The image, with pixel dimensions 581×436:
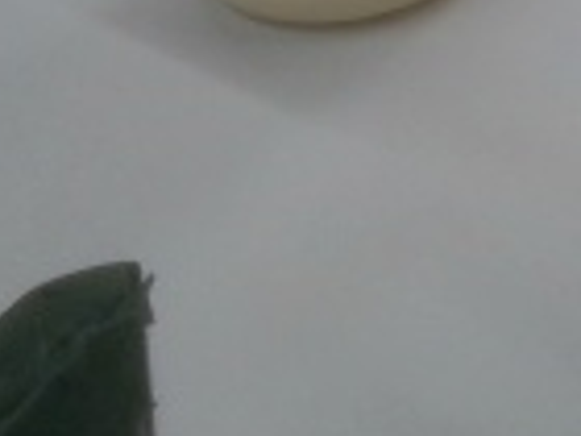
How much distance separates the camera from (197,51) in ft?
0.979

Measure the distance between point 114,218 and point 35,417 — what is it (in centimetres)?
17.4

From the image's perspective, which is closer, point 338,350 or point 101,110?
point 338,350

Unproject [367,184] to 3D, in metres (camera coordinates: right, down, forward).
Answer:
(0.021, -0.009, 0.237)

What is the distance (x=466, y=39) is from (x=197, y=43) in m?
0.088

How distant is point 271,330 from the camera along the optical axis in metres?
0.206

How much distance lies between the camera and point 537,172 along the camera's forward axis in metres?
0.230

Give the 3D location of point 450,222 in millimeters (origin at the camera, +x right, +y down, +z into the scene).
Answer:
(40, 1, 222)

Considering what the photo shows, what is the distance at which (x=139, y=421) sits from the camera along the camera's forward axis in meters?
0.091

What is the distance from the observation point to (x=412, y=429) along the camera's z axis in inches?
7.08

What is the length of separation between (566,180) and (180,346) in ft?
0.342

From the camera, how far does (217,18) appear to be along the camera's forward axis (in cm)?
31.3

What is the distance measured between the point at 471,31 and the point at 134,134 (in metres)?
0.108

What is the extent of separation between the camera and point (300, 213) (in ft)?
0.765

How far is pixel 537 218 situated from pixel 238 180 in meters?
0.080

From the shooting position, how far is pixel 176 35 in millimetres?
307

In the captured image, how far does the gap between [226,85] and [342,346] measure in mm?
113

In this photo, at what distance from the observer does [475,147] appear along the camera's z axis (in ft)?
0.792

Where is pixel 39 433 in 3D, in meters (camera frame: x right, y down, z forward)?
(-0.019, 0.017, 0.073)
